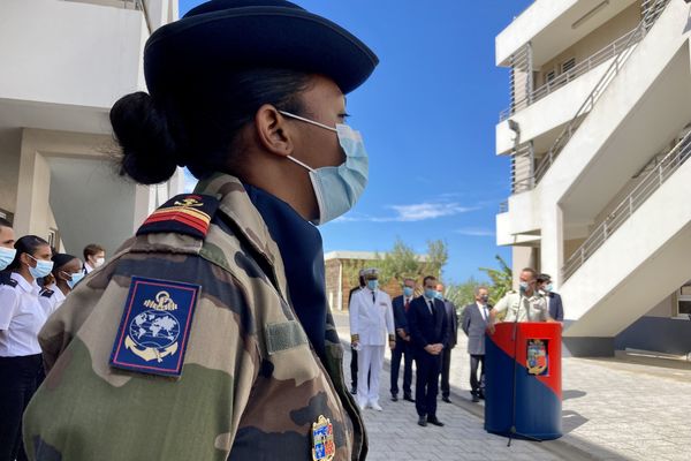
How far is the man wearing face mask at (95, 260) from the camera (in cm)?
650.4
